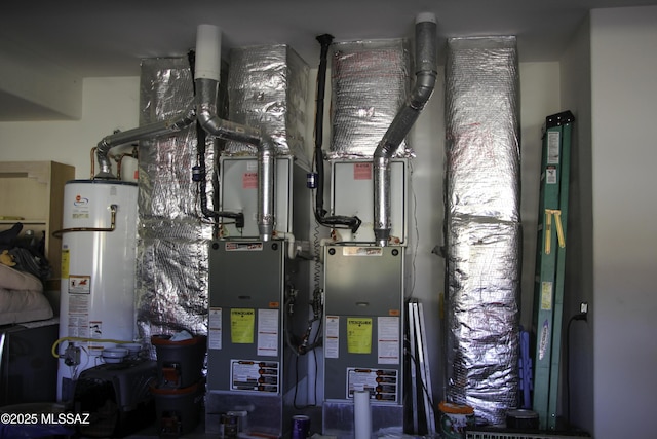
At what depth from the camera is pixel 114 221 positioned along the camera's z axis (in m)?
3.77

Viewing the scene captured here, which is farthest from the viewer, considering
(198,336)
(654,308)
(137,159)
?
(137,159)

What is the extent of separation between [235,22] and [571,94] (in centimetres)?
222

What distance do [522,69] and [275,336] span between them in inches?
102

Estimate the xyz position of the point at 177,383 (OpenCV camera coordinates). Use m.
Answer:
(-0.92, 1.00, 3.23)

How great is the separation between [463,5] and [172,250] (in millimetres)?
2448

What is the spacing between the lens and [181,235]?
3.74 m

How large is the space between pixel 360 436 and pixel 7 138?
3828 millimetres

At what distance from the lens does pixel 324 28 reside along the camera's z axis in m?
3.41

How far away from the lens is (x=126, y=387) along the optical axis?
3.23m

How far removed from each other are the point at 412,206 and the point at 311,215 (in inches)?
29.3

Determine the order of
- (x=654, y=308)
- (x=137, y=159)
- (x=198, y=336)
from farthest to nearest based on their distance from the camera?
(x=137, y=159), (x=198, y=336), (x=654, y=308)

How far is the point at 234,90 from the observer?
12.0ft

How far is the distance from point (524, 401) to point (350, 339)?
116 centimetres

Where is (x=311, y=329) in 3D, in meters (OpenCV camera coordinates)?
(-0.12, 0.78, 3.79)

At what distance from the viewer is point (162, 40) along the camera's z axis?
3650 millimetres

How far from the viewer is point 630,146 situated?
3.01 metres

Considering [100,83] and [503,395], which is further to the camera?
[100,83]

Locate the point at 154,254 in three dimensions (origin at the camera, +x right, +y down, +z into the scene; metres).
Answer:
(-1.22, 0.25, 3.75)

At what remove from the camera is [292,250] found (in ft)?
10.9

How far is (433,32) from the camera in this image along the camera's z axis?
10.5 ft

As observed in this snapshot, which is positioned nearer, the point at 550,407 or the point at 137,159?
the point at 550,407
